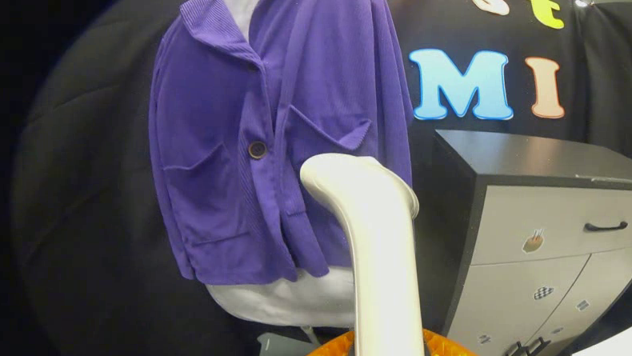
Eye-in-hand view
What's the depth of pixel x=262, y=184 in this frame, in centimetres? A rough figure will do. 31
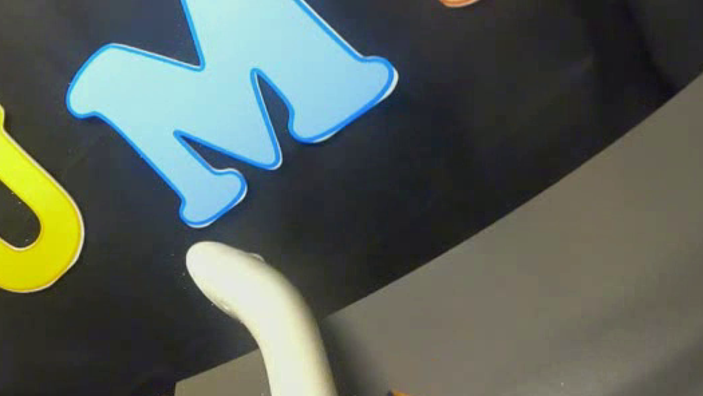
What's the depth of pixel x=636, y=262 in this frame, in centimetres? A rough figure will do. 20
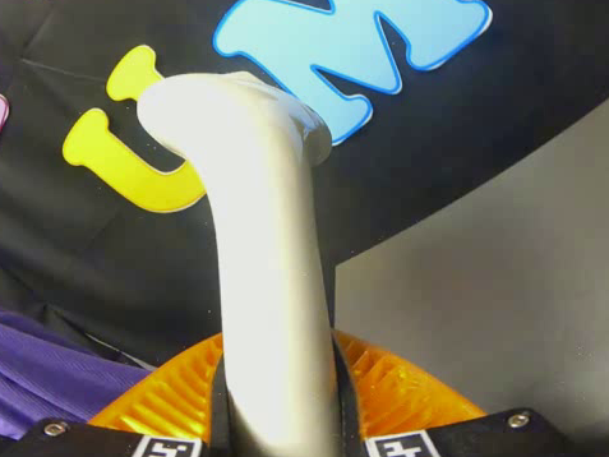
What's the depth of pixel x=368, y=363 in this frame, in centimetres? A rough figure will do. 12
